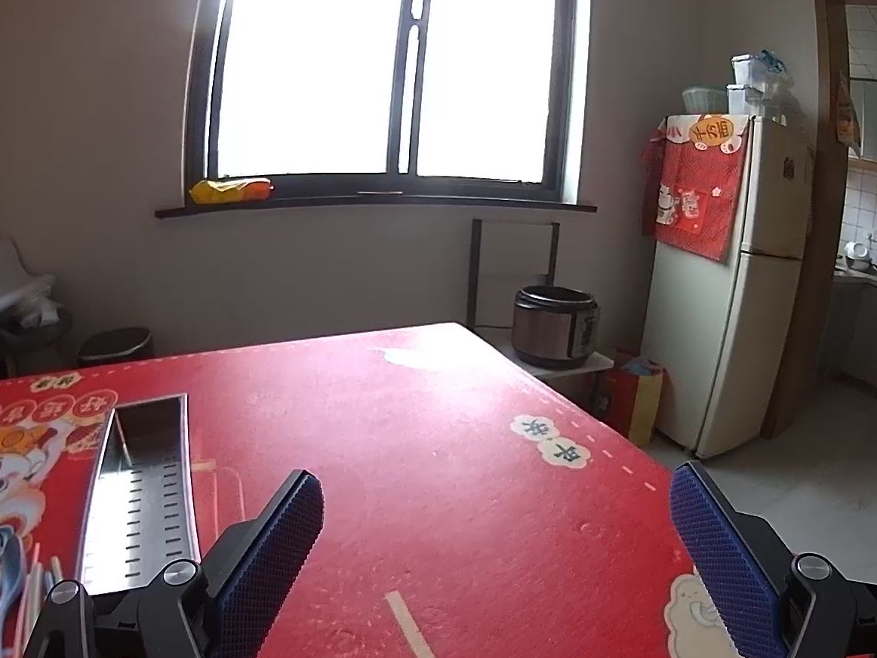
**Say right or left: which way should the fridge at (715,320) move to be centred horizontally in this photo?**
left

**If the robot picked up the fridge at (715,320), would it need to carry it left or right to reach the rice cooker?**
left

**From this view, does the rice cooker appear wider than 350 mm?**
no

